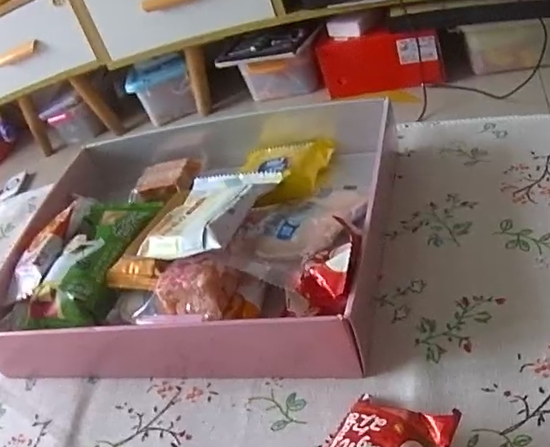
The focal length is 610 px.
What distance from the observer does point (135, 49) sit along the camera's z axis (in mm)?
1197

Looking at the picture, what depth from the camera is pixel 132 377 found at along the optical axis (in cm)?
33.7

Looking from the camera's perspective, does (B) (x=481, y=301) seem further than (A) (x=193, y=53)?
No

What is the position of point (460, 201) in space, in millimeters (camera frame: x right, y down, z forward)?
(112, -16, 366)

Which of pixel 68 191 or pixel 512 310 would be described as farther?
pixel 68 191

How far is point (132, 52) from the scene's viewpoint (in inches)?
47.41

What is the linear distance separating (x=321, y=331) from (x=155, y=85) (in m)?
1.11

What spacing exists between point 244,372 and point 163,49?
3.298ft

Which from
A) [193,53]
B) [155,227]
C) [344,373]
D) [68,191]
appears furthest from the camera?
[193,53]

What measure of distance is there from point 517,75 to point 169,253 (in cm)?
95.1

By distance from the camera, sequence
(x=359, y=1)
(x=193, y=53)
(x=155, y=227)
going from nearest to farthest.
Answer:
(x=155, y=227) → (x=359, y=1) → (x=193, y=53)

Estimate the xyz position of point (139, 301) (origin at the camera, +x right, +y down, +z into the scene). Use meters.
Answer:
(-0.077, 0.042, 0.342)

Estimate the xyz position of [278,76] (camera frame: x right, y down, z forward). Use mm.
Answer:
(1, -297, 1208)

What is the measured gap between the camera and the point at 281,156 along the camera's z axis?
412 millimetres

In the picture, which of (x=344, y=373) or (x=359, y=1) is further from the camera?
(x=359, y=1)

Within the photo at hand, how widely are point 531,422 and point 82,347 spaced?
237mm

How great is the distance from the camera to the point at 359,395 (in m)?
0.28

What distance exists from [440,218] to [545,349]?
11.3 cm

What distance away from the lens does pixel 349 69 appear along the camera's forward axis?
1138 mm

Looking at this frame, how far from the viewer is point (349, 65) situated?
1.13 metres

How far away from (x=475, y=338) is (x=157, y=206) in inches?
9.06

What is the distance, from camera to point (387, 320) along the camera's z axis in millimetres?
312

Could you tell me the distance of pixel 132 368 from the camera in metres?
0.33
